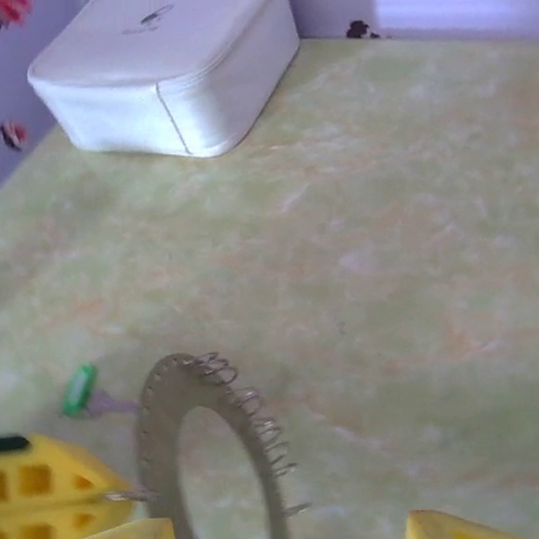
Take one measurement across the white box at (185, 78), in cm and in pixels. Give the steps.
Physical span ≈ 28.0 cm
Edges: (28, 78), (280, 78)
Span in the image = 280 − 28 = 252 px
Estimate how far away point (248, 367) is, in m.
0.42
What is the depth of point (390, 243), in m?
0.44
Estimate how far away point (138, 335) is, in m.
0.47
